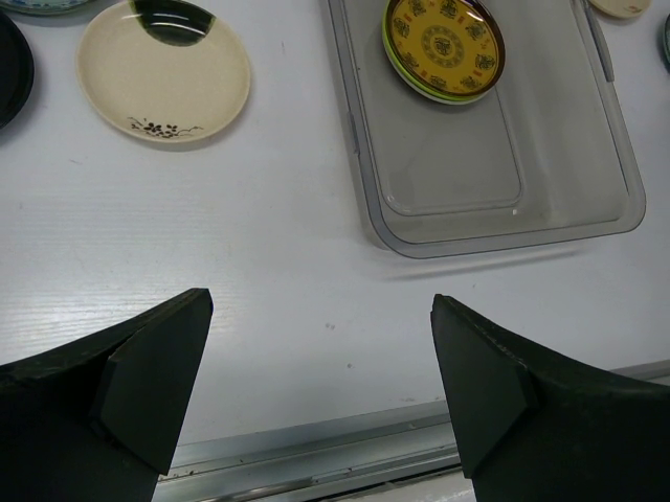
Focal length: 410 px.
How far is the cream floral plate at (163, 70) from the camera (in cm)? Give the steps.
Actual size ≈ 15.0 cm
Edges: (77, 71), (249, 71)
Size in pixels = 249 − 77 = 172 px
Distance from the camera = focal length × actual size ÷ size in pixels = 410 × 15.0 ÷ 172 = 35.8 cm
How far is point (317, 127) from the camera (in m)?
0.423
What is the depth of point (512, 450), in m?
0.081
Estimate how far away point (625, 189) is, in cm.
41.6
